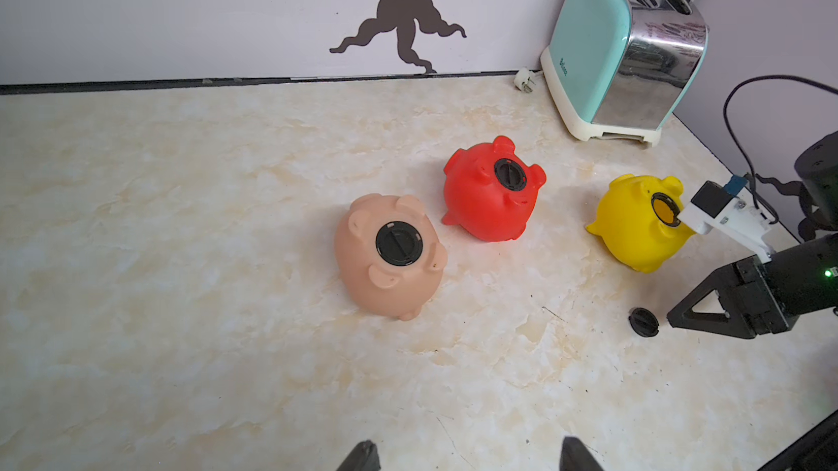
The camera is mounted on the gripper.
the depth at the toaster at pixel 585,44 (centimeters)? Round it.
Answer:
Roughly 57 centimeters
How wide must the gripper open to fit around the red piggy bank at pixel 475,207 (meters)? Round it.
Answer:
Roughly 0.12 meters
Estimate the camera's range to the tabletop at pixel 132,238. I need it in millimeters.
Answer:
Roughly 368 millimeters
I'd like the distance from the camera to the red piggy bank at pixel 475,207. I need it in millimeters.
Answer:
Roughly 389 millimeters
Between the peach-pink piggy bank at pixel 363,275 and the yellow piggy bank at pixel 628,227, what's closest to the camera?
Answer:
The peach-pink piggy bank
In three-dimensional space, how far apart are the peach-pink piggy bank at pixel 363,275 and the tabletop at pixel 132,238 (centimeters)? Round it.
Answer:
Roughly 28 centimeters
